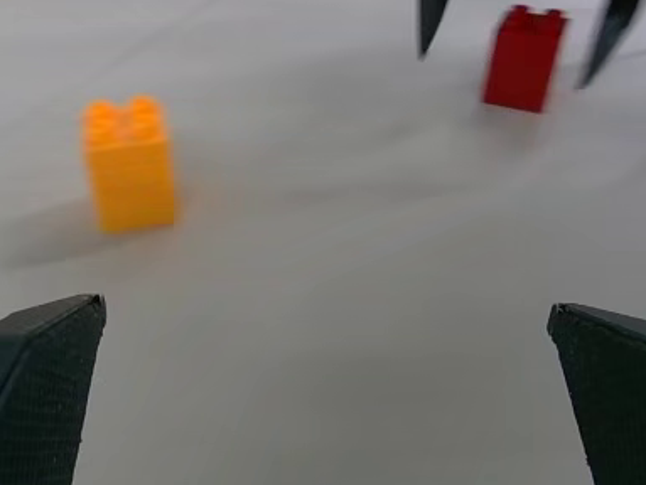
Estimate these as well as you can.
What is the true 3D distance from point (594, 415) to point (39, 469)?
That's roughly 7.1cm.
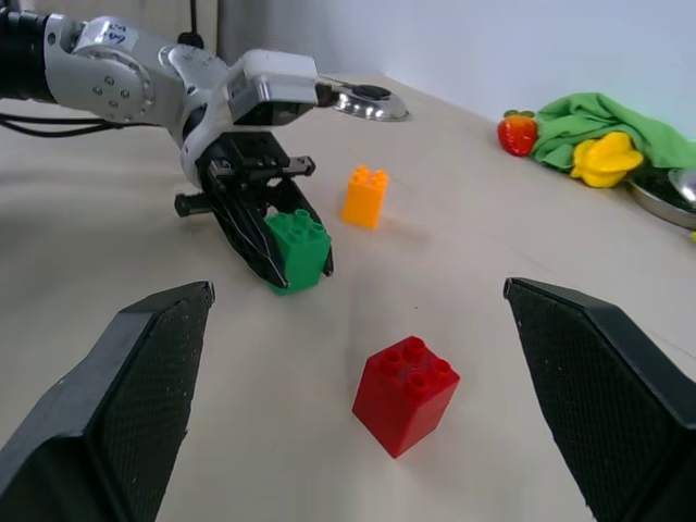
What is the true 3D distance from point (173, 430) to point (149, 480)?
That's roughly 1.0cm.
